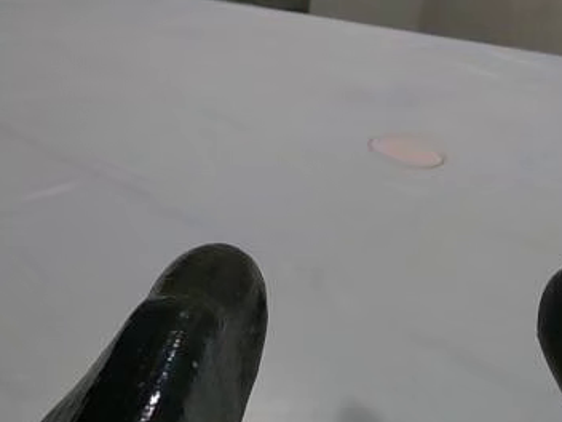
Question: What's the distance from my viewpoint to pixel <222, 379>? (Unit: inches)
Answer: around 3.1 in

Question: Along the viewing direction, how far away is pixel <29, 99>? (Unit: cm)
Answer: around 40.6 cm

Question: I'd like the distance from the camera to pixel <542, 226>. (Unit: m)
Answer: around 0.341 m

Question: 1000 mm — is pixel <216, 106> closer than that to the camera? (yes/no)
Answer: yes

